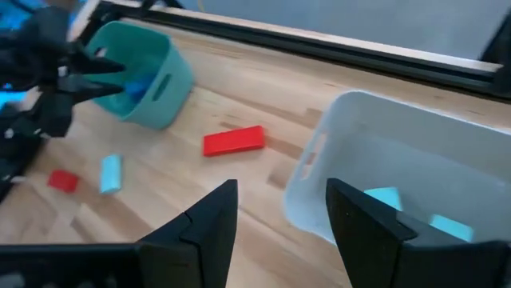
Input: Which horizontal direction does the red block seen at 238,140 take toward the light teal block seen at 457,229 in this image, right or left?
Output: right
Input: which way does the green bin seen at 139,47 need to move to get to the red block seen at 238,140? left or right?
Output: right
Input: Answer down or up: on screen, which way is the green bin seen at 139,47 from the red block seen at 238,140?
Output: up
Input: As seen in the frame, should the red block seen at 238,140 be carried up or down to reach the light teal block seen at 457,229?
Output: down
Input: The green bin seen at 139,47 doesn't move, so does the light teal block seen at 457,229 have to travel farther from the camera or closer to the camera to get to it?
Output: farther
